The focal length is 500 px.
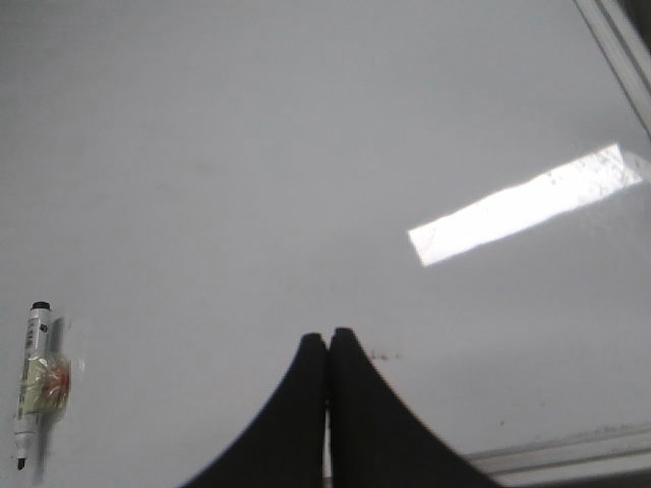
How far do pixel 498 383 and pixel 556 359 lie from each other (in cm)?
3.2

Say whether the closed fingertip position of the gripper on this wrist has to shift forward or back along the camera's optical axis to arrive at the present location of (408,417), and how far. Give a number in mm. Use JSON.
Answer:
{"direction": "back", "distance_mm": 38}

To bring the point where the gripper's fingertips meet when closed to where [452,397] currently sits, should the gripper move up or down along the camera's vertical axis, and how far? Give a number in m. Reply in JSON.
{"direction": "down", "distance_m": 0.058}

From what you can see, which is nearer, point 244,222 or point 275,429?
point 275,429

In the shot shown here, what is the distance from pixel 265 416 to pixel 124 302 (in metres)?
0.376

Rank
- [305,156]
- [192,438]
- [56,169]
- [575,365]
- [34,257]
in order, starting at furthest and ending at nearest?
[56,169]
[34,257]
[305,156]
[192,438]
[575,365]

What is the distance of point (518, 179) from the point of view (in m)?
0.302

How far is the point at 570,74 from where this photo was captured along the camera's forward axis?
311mm

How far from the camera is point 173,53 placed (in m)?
0.515

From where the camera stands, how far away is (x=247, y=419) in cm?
32.7

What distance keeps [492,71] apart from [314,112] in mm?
136

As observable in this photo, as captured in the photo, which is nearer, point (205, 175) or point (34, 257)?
point (205, 175)

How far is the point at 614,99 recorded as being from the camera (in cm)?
29.3

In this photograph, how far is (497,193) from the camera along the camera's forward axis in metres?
0.305

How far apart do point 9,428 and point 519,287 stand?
42.7 centimetres

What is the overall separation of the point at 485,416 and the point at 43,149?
534mm

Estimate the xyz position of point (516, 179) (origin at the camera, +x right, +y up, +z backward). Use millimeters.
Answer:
(113, 32, -303)

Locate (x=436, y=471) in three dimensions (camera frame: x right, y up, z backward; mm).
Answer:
(14, -31, -64)

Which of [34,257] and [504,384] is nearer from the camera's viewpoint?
[504,384]

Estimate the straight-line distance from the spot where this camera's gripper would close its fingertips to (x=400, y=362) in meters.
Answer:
0.188

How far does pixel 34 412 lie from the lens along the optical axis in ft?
1.295

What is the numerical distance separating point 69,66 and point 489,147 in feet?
1.718

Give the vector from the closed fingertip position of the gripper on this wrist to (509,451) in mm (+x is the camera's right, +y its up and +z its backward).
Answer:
(90, -79, -136)

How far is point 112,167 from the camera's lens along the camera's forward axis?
0.491 meters

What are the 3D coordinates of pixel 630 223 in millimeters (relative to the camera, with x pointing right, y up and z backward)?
(159, 5, -266)

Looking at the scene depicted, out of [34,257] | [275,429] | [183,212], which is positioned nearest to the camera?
[275,429]

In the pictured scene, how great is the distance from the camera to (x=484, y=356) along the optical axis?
0.275 m
